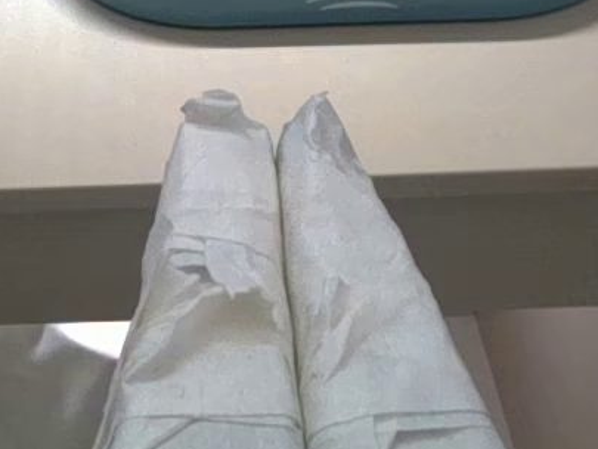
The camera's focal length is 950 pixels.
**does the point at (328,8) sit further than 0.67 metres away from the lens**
no

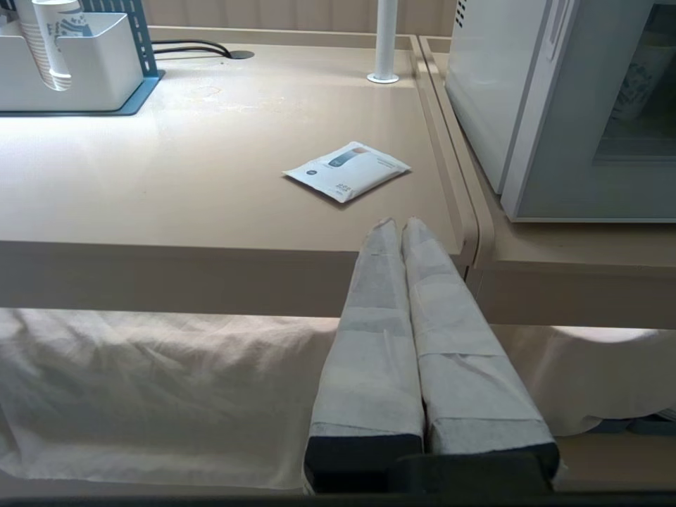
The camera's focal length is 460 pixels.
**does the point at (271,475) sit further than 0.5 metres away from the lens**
yes

